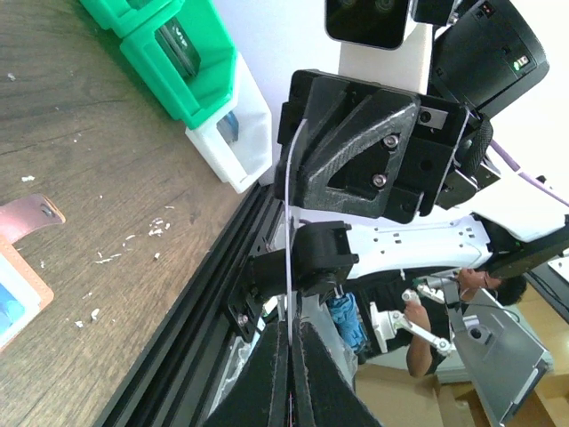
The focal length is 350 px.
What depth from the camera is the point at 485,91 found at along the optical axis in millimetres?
228

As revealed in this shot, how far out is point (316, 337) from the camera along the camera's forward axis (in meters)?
0.081

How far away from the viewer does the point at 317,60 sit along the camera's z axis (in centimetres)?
67.0

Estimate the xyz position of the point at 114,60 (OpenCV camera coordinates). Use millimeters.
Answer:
(-185, -166, 367)

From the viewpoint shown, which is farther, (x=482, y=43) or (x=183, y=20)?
(x=183, y=20)

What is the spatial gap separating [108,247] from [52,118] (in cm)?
11.0

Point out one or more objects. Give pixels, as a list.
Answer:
- card [289,268]

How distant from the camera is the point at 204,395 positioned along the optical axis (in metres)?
0.337

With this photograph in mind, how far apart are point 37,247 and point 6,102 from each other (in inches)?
4.09

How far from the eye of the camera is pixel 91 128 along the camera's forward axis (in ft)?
1.002

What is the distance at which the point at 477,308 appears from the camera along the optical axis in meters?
0.891

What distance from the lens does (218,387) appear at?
360 millimetres

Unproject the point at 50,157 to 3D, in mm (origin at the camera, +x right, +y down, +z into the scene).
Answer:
(-178, -44, 257)

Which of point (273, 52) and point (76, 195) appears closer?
point (76, 195)

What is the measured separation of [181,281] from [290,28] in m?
0.524

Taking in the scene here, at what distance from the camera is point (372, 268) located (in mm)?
445

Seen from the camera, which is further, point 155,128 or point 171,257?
point 155,128

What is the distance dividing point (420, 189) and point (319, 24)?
0.565m
